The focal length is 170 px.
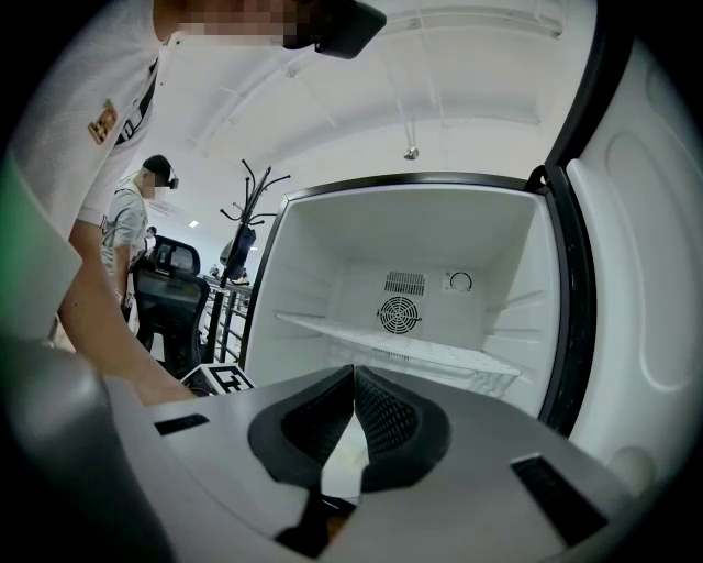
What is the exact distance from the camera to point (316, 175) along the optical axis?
3212 mm

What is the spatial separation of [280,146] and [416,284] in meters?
3.840

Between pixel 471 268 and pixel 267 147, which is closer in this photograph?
pixel 471 268

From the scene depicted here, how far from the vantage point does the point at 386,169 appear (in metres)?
2.841

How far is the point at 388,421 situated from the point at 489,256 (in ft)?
1.217

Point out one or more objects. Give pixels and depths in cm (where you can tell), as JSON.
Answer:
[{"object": "black chair", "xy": [169, 287]}, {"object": "open white refrigerator", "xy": [320, 275], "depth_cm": 42.0}]

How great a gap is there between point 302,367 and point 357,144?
11.086ft

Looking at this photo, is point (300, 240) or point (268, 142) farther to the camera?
point (268, 142)

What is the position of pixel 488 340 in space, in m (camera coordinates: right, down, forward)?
(0.269, 0.115, 0.263)

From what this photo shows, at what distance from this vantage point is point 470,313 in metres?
0.324

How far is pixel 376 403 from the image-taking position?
7.8 cm

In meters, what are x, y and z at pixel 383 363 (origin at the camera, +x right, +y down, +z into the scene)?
(0.077, 0.192, 0.365)

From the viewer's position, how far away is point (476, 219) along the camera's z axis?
22.9 centimetres

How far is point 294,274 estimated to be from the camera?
14.36 inches

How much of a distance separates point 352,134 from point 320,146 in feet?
2.161

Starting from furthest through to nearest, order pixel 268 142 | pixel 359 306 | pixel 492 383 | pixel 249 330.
pixel 268 142, pixel 359 306, pixel 249 330, pixel 492 383

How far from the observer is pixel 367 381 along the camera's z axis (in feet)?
0.283

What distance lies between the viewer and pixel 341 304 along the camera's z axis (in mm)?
447
